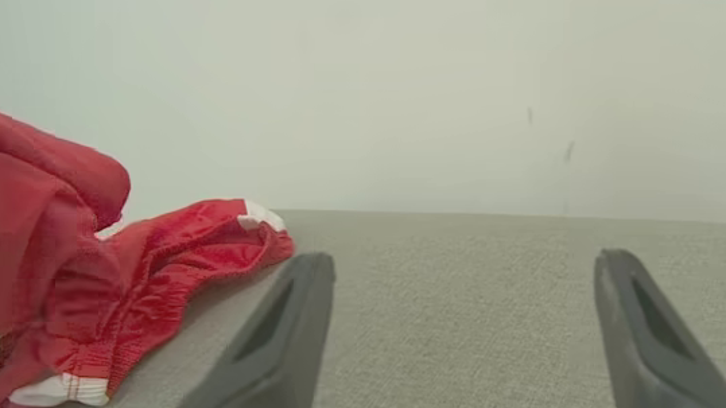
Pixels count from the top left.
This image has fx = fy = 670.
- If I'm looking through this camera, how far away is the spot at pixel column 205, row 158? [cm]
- 82.7 cm.
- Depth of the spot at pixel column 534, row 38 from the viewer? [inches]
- 21.3 in.
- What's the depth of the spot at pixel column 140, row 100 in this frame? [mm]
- 853 mm.
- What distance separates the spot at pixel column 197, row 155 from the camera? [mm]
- 831 mm.
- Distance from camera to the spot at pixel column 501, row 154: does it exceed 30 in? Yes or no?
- No.
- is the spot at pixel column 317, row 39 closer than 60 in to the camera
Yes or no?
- Yes.
